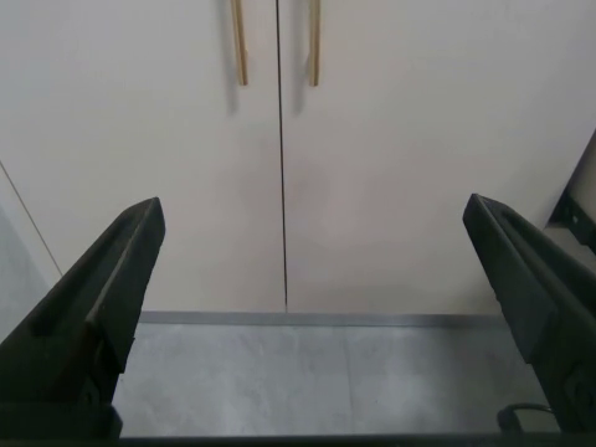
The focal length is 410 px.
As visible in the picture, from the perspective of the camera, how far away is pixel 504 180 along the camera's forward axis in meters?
0.59

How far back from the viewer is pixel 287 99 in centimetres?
51.5

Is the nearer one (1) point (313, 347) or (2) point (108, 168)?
(2) point (108, 168)

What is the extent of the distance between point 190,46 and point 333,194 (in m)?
0.28

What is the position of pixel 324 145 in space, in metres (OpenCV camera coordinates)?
(0.036, -0.105, 0.558)

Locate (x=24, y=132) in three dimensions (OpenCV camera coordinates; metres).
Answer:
(-0.367, -0.122, 0.535)

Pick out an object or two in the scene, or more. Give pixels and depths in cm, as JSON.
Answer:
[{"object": "twin gold handles", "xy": [240, 45], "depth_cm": 43.9}]

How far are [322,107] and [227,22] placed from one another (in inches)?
5.87

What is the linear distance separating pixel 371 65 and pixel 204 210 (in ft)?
1.05

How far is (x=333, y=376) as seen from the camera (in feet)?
2.72

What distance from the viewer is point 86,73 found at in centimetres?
48.8

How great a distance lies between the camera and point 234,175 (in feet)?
1.93

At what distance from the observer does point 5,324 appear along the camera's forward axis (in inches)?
24.87

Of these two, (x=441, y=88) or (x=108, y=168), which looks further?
(x=108, y=168)

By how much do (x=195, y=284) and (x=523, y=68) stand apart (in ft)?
1.96

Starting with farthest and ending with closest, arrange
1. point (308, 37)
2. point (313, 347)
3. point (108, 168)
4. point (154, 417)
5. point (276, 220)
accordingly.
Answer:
point (313, 347), point (154, 417), point (276, 220), point (108, 168), point (308, 37)

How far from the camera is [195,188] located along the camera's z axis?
1.971 ft

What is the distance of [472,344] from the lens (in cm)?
87.8
